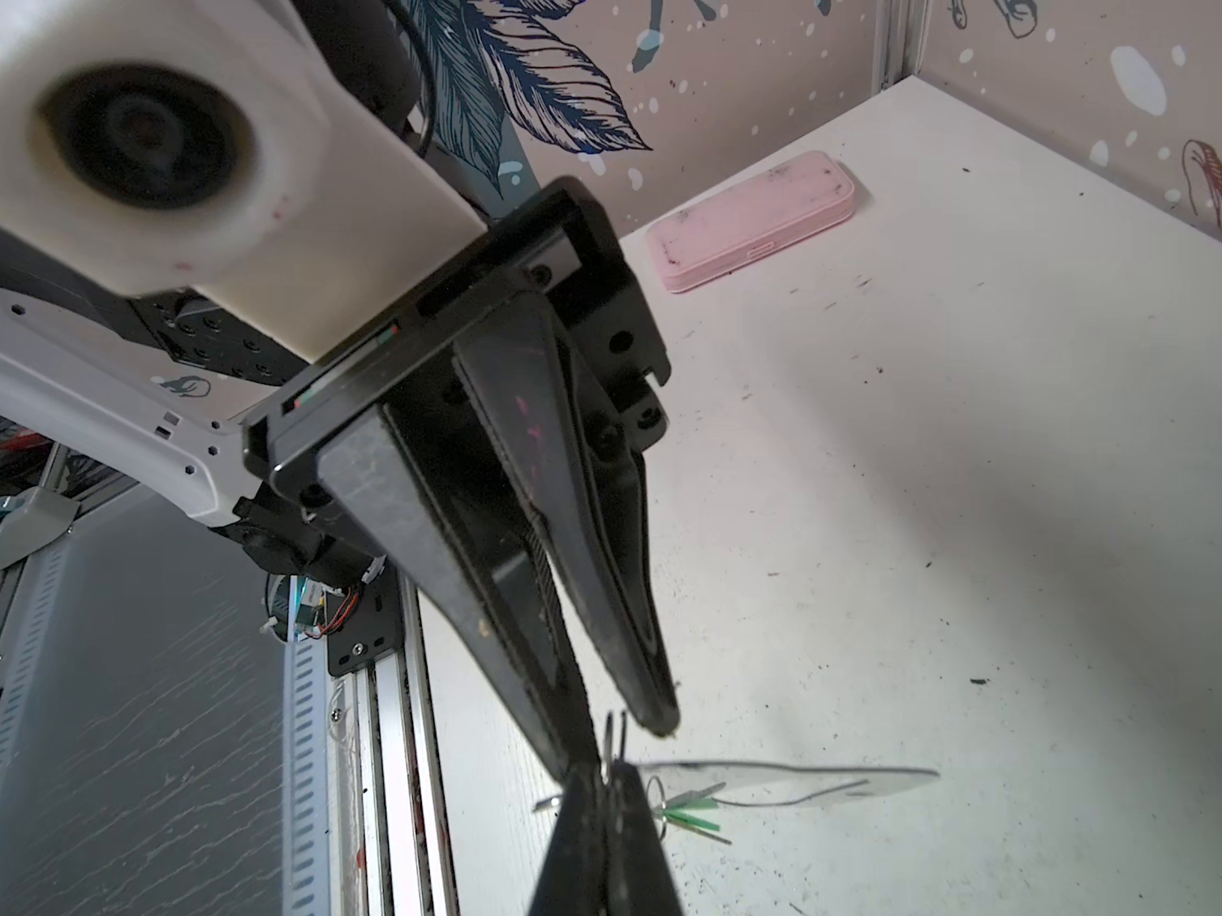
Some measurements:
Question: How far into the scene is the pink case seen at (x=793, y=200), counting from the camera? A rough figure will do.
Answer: 56 centimetres

